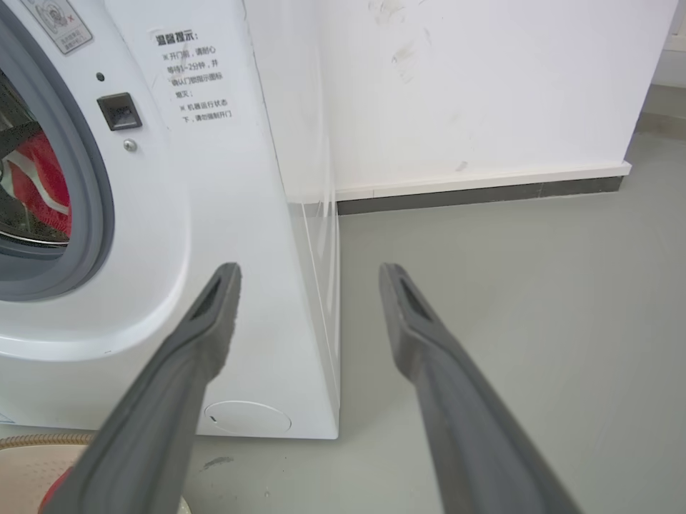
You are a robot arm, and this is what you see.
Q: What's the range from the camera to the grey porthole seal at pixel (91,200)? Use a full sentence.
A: In camera coordinates, the grey porthole seal at pixel (91,200) has a depth of 10.0 inches.
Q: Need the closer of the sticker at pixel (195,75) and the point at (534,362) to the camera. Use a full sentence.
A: Between the sticker at pixel (195,75) and the point at (534,362), the one closer to the camera is the sticker at pixel (195,75).
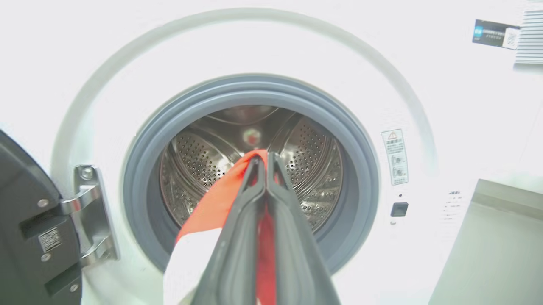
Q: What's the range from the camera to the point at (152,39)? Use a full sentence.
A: In camera coordinates, the point at (152,39) has a depth of 8.1 inches.
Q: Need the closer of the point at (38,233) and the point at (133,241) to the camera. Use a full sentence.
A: Between the point at (38,233) and the point at (133,241), the one closer to the camera is the point at (38,233).
